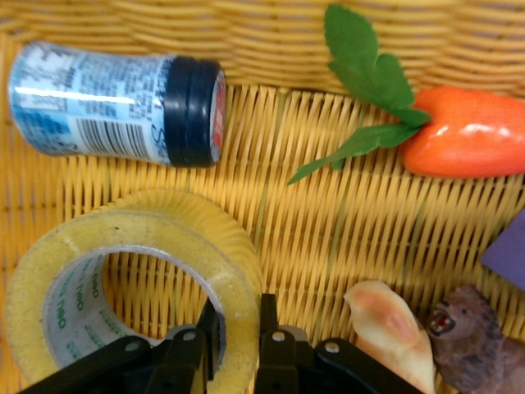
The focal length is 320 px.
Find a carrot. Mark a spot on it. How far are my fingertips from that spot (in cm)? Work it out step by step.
Where the fingertips would meet: at (243, 313), depth ≈ 16.4 cm
Carrot: at (464, 131), depth ≈ 13.7 cm
Ahead = object depth - fingertip depth = 13.7 - 16.4 = -2.7 cm
Right of the fingertips ≈ 9.8 cm
Down from the fingertips ≈ -8.9 cm
Distance = √(ahead² + right² + down²) = √((-2.7)² + 9.8² + (-8.9)²) = 13.5 cm
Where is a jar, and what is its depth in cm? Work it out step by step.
Position in the image: (114, 103)
Opposite edges: (111, 156), (121, 55)
Size in the image = √((121 - 111)² + (156 - 55)²) = 101 px
Actual size ≈ 4.3 cm
Depth = focal length · actual size / size in the image = 320 · 4.3 / 101 = 13.6 cm
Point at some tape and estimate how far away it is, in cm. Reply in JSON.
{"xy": [131, 238], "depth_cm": 11.7}
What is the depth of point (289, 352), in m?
0.109
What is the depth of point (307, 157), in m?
0.172
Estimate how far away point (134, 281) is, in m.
0.191
